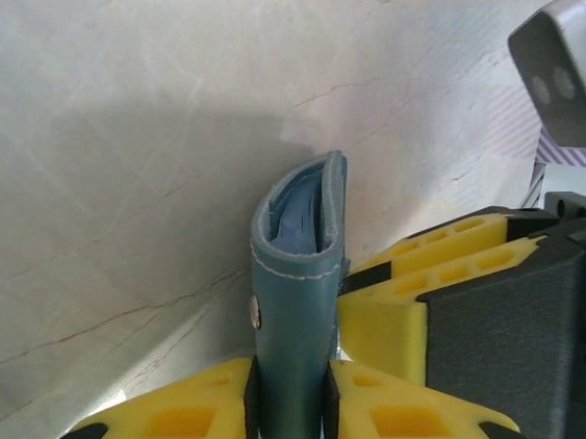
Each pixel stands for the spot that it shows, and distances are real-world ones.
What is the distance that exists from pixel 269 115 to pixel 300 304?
55 millimetres

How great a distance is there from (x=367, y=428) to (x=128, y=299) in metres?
0.058

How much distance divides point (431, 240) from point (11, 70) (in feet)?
0.445

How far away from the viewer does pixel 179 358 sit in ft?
0.349

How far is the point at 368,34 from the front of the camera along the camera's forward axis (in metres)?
0.137

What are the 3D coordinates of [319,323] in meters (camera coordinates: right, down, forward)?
(0.005, 0.021, 0.082)

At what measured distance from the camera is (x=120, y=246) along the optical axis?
0.279 ft

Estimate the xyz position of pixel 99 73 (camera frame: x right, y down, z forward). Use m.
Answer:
(-0.035, -0.027, 0.074)

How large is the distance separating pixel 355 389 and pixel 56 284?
0.059 m

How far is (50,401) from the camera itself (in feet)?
0.267

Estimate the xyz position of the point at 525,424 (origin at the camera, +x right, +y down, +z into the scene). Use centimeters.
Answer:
(5.8, 5.1, 10.1)

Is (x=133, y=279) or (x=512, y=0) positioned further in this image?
(x=512, y=0)

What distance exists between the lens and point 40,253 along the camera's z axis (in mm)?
73

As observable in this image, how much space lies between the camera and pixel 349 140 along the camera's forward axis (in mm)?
144

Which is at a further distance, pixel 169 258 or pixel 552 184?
pixel 552 184

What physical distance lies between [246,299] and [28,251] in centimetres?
6.3

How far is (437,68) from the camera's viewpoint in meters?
0.186

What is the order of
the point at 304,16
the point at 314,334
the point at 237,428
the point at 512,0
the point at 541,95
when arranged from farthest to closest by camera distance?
the point at 512,0 → the point at 541,95 → the point at 304,16 → the point at 314,334 → the point at 237,428

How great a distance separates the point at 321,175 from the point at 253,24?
44 mm

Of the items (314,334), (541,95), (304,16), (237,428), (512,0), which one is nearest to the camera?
(237,428)

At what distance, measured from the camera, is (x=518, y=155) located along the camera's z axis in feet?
1.198

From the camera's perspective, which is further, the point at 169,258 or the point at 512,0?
the point at 512,0

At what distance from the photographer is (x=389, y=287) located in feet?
0.398
